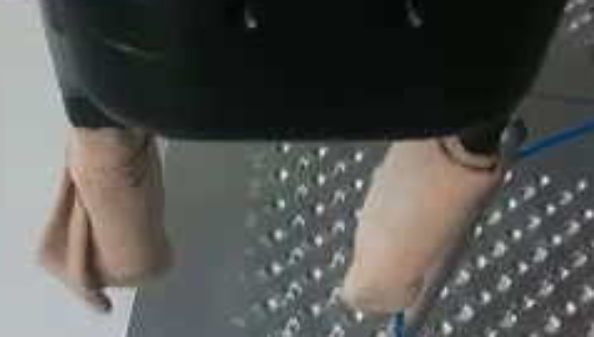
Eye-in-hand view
In this image, is the surface at <313, 285> over 60 centimeters away from the camera?
a: Yes b: No
b
Is the surface at <343, 163> less than 20 centimeters from the camera?
a: Yes b: No
b
Roughly how much farther back than the surface at <248, 320> is the surface at <215, 183>?
a: 11 centimeters b: 5 centimeters
b
